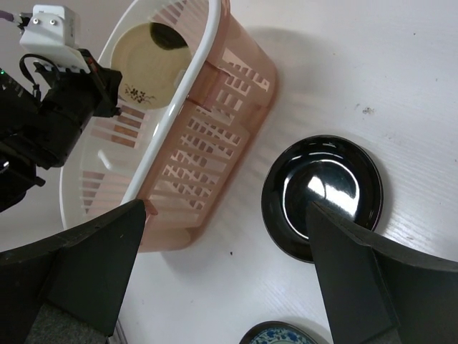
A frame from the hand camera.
> Is the plastic dish rack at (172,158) less than 0.43 meters from the gripper's fingertips?
A. No
B. Yes
B. Yes
> Is the black plate at (326,170) less than 0.12 meters from the gripper's fingertips?
A. No
B. Yes
A. No
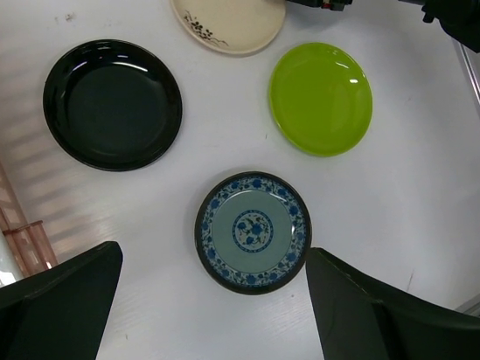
> Is the patterned plate at (253,222) less than 0.7 meters from the gripper's fingertips?
A. Yes
B. No
A. Yes
> Is the cream plate at (232,26) less than 0.16 meters from the gripper's fingertips?
A. Yes
B. No
B. No
